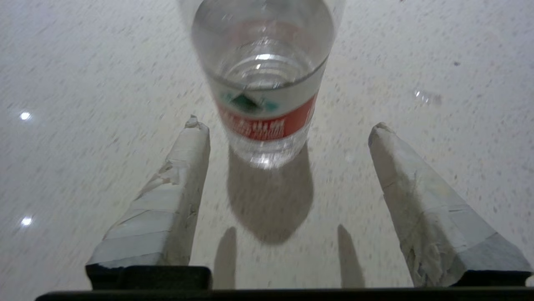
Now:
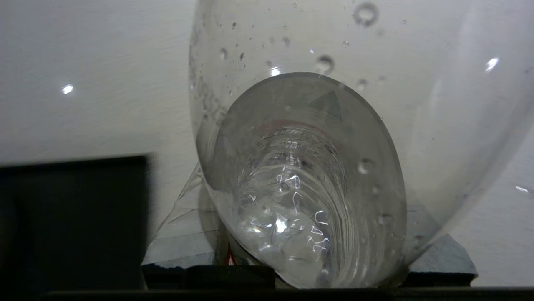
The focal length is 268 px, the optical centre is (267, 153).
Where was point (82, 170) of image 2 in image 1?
out of view
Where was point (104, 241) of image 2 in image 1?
out of view
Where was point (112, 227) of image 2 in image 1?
out of view
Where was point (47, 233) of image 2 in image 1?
out of view
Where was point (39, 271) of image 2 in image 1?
out of view
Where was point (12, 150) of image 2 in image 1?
out of view
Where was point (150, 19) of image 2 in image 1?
out of view
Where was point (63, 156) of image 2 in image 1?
out of view
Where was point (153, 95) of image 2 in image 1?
out of view
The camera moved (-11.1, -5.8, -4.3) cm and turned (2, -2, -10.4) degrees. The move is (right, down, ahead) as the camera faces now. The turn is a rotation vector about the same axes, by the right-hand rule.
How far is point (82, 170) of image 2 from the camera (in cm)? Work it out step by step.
Match in image 1: out of view, so can't triangulate
Depth by eye ≈ 26.9 cm
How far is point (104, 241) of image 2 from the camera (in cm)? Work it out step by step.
Match in image 1: out of view, so can't triangulate
Depth by eye ≈ 24.7 cm
